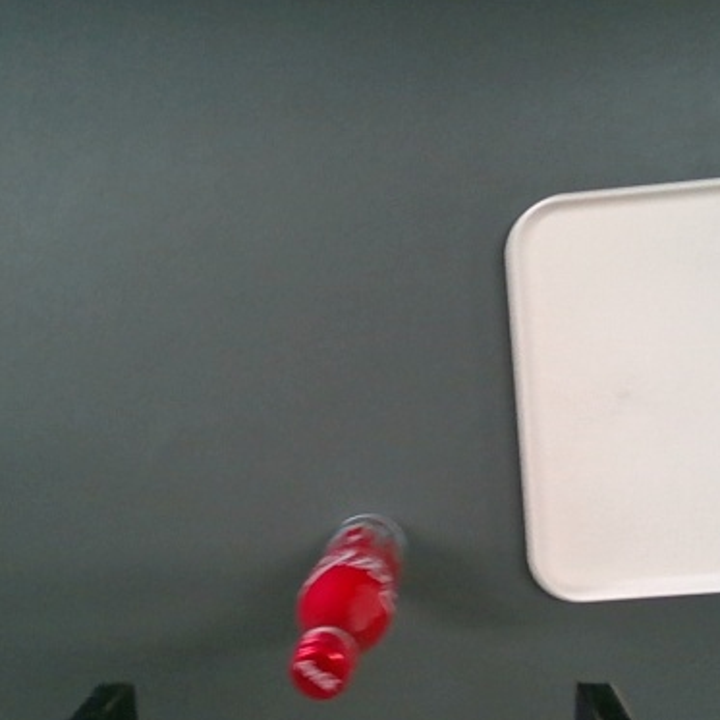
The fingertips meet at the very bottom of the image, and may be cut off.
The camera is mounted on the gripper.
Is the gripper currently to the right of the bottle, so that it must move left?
yes
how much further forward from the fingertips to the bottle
The approach-axis offset between the TCP and the bottle is 22.4 cm.
